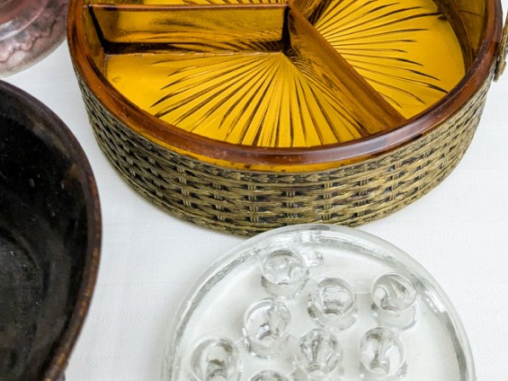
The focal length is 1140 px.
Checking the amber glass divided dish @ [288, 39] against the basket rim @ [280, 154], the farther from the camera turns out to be the amber glass divided dish.
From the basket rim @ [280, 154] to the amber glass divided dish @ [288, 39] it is 4.3 inches.
